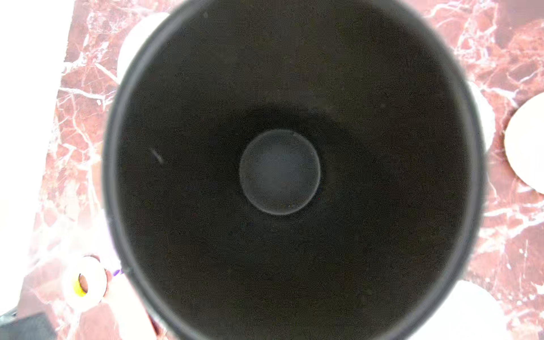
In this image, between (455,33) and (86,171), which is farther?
(86,171)

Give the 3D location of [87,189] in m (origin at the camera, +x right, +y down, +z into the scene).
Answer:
(-0.294, 0.028, 0.319)

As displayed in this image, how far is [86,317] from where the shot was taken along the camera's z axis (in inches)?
12.19

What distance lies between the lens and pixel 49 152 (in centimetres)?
34.1

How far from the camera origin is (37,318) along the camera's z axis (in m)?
0.094

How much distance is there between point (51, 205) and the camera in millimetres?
335

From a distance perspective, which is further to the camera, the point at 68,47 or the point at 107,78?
the point at 68,47

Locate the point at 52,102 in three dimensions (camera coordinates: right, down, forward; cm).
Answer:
(-38.0, -11.6, 34.4)

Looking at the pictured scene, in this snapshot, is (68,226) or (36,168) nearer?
(68,226)

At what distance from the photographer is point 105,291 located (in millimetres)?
302

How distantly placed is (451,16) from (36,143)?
2.139ft

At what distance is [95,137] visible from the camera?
12.57 inches

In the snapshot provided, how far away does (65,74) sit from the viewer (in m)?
0.340

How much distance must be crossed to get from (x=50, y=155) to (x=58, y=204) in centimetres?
8.5

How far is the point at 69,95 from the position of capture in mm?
335

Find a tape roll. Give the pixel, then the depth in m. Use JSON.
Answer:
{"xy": [85, 282], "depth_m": 0.307}

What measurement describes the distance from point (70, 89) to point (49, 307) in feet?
1.160

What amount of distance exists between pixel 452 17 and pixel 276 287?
12.71 inches
